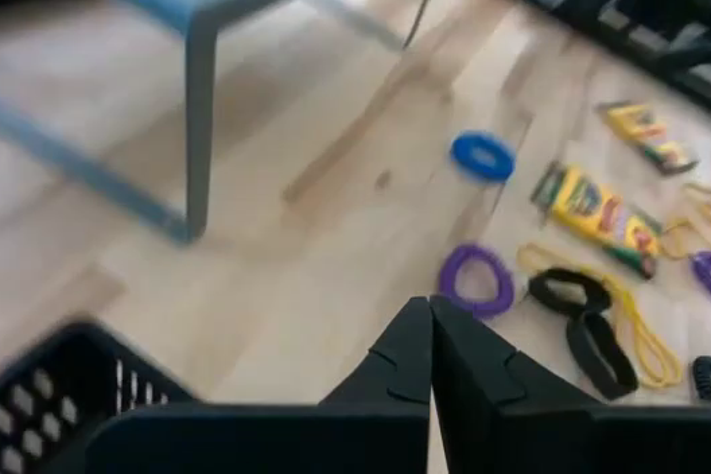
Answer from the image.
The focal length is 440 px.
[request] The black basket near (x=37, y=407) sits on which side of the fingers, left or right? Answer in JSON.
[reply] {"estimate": "left"}
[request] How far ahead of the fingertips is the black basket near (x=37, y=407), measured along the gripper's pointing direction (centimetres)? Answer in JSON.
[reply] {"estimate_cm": 2.6}
